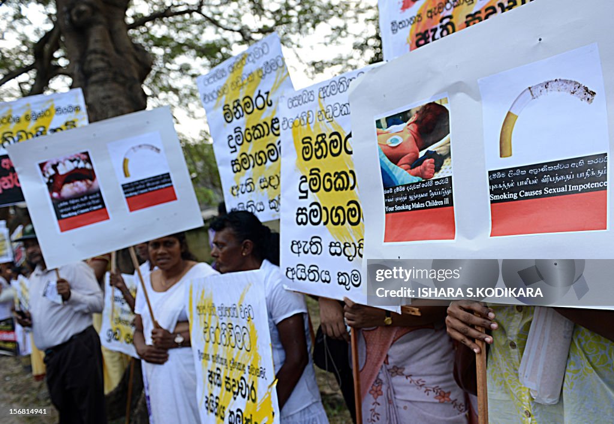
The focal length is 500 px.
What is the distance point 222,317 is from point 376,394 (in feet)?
2.60

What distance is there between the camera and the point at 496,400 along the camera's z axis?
1.61 metres

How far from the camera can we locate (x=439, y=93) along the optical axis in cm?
144

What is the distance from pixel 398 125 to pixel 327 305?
1055mm

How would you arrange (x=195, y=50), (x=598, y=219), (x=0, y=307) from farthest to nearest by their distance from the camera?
(x=195, y=50), (x=0, y=307), (x=598, y=219)

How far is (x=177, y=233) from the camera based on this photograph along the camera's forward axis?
10.6 feet

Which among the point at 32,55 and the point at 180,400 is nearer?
the point at 180,400

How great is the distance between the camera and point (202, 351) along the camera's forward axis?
2523mm

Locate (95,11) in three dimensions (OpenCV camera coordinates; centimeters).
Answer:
(-220, -209, 524)

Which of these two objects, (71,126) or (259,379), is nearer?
(259,379)

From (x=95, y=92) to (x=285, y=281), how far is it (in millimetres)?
3749

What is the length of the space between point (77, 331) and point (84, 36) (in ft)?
9.98

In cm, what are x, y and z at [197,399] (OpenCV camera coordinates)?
(-55, 94, 254)

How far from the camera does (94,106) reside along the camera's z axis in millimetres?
5055

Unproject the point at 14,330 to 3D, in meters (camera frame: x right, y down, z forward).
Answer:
(-3.05, 1.23, 5.25)

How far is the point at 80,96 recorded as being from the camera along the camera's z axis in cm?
349

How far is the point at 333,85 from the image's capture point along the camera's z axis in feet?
6.89

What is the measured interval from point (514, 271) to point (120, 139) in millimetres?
2378

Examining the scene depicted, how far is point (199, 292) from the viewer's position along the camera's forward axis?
8.54 feet

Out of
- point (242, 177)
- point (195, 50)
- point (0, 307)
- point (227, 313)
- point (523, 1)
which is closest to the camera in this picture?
point (523, 1)

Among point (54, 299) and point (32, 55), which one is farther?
point (32, 55)

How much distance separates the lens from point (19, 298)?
5.02 meters

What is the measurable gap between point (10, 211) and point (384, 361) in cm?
895
